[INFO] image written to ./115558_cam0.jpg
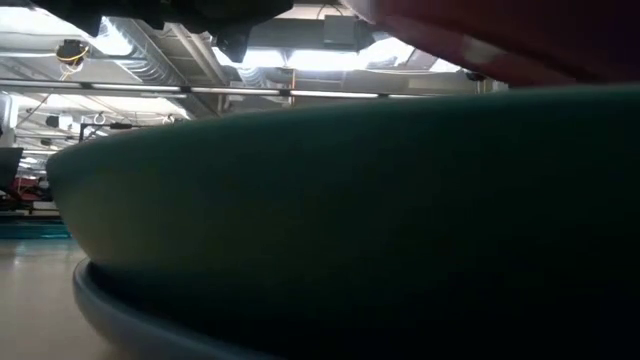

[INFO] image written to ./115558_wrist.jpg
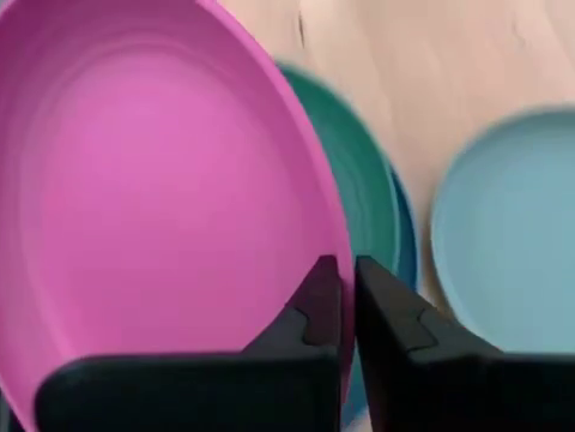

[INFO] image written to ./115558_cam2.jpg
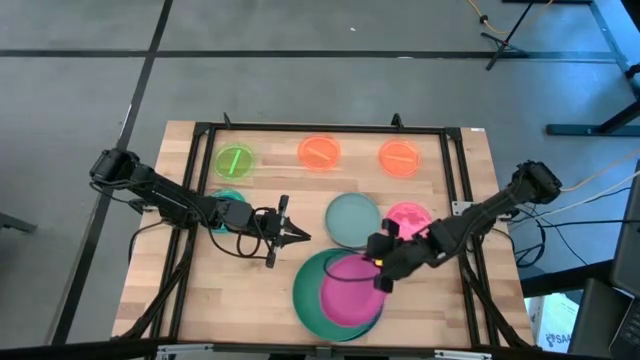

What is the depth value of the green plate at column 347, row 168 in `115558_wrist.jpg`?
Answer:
244 mm
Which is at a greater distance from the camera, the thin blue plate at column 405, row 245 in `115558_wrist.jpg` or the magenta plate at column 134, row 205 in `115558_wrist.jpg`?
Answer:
the thin blue plate
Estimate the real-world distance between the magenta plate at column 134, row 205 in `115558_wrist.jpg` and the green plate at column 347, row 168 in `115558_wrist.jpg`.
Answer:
139 mm
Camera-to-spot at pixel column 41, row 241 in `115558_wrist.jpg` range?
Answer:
168 mm
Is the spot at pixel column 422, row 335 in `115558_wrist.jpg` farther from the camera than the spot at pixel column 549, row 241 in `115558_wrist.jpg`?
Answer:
no
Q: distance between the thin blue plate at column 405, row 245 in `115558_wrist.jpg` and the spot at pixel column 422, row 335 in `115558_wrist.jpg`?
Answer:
173 mm
